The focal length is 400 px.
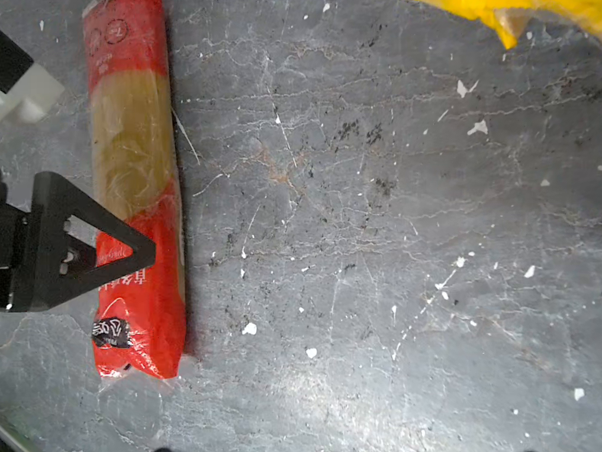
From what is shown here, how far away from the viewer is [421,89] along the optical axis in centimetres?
23.8

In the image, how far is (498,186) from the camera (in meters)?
0.212

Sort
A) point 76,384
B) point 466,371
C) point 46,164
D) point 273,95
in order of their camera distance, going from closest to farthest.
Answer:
point 466,371 → point 273,95 → point 76,384 → point 46,164

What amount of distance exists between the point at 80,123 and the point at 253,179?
0.211 meters

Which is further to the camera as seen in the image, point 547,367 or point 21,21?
point 21,21

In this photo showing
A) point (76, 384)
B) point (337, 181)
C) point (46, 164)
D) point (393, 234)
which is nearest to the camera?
point (393, 234)

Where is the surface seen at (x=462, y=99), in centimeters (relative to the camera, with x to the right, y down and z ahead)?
(9.5, -6.9, 22.5)

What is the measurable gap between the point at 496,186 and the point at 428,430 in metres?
0.138

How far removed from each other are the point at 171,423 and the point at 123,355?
0.230 feet

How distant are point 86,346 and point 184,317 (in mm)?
133

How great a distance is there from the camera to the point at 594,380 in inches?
7.15

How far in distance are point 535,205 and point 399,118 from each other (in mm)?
93

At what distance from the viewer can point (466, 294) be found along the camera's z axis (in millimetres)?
217

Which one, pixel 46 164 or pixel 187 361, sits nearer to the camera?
pixel 187 361

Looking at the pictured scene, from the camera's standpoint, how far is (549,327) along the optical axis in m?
0.194

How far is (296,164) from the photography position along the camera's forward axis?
28.1 cm

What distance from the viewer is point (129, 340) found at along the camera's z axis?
0.294m

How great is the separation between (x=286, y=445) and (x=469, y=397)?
13.0 centimetres

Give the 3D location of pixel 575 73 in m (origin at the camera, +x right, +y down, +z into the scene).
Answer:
(0.145, -0.075, 0.196)

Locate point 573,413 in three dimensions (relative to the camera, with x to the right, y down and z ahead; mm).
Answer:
(140, 90, 185)

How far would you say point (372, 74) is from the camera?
256 millimetres

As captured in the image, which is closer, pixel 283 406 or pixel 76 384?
pixel 283 406

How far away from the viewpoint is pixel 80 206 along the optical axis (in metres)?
0.239
